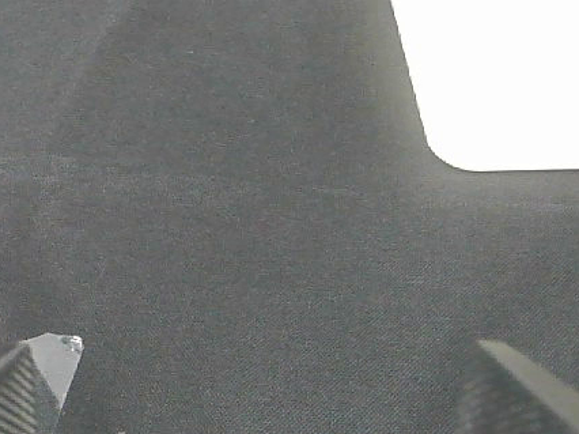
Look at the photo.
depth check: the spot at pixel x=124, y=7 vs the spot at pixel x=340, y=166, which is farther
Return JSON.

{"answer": "spot at pixel x=124, y=7"}

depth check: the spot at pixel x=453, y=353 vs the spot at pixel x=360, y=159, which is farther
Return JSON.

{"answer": "spot at pixel x=360, y=159"}

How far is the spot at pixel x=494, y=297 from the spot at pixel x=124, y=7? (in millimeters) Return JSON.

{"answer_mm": 410}

